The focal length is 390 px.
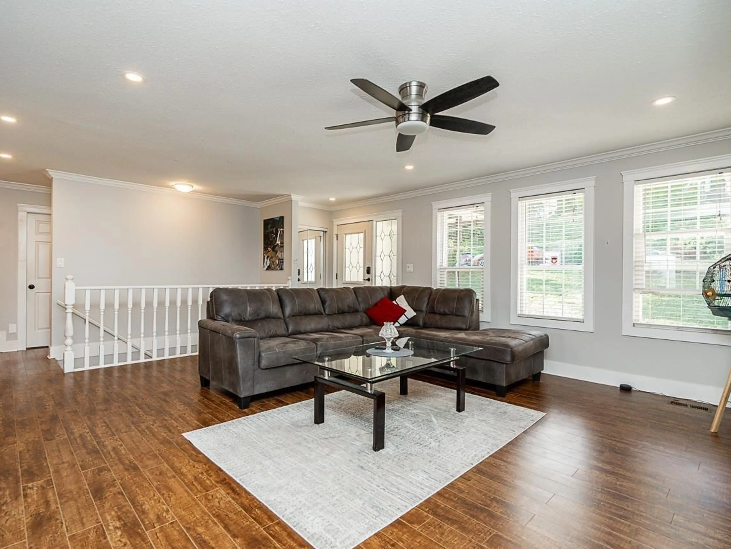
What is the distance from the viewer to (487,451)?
256 cm

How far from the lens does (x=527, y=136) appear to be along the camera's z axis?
12.2 feet

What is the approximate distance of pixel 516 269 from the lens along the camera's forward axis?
499 cm

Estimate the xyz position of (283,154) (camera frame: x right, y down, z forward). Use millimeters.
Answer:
(-914, -1334, 4259)

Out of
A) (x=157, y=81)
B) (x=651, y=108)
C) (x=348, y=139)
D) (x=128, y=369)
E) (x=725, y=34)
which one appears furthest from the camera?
(x=128, y=369)

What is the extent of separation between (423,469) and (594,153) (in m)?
3.80

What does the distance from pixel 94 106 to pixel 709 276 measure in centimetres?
514

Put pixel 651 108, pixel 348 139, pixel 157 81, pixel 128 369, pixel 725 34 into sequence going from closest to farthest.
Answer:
pixel 725 34 < pixel 157 81 < pixel 651 108 < pixel 348 139 < pixel 128 369

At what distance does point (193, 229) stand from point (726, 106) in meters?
6.63

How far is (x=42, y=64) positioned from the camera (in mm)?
2376

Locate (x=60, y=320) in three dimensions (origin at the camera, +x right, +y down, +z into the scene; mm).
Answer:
(-4149, 626, 5153)

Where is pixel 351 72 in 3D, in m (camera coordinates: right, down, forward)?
(-0.09, -1.31, 2.51)

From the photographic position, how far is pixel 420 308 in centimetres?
525

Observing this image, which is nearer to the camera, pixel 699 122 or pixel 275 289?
pixel 699 122

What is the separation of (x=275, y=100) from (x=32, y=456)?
289cm

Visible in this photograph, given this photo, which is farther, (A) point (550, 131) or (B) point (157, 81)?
(A) point (550, 131)

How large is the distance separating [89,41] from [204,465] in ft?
8.32

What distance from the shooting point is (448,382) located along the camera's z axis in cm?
420

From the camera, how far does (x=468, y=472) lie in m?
2.29

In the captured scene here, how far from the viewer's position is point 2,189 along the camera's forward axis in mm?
5527

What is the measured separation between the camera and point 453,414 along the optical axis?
3206mm

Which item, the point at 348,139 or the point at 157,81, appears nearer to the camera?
the point at 157,81

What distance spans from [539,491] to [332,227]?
239 inches
